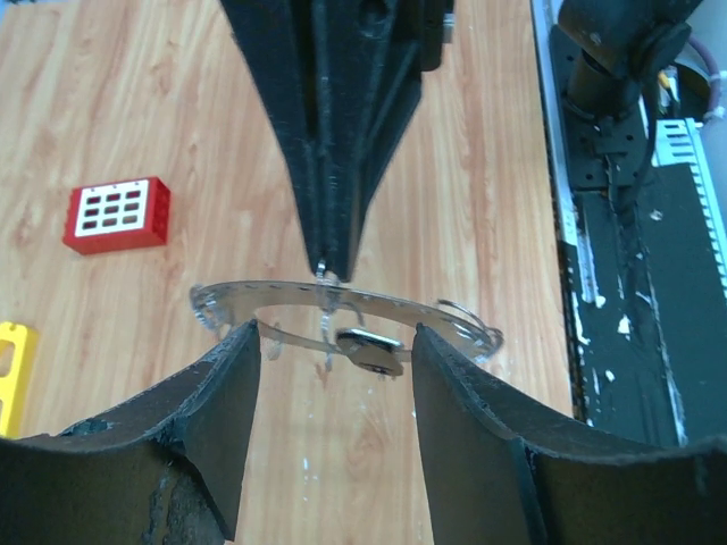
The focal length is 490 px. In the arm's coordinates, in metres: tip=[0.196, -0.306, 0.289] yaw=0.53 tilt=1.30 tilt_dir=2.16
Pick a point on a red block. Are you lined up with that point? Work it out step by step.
Red block: pixel (119, 212)
Where the gripper would land, going straight down: (353, 359)
Offset right in the picture: about -0.270 m
Offset up in the picture: about 0.208 m
Picture right, in the arm's axes = (cos(yaw), sin(yaw)) = (cos(0.53), sin(0.53)) = (0.863, 0.506)
Picture up, in the arm's axes = (-sin(yaw), cos(yaw)) = (-0.506, 0.863)
Move = offset right * picture right + offset up * picture up = -0.270 * (0.863, 0.506) + 0.208 * (-0.506, 0.863) = (-0.338, 0.043) m
Goal = tip + move = (0.196, -0.306) + (-0.338, 0.043) = (-0.142, -0.263) m
Length of the move = sqrt((-0.338)^2 + 0.043^2) = 0.341 m
Lined up (within 0.02 m)? 0.341 >= 0.02, so no
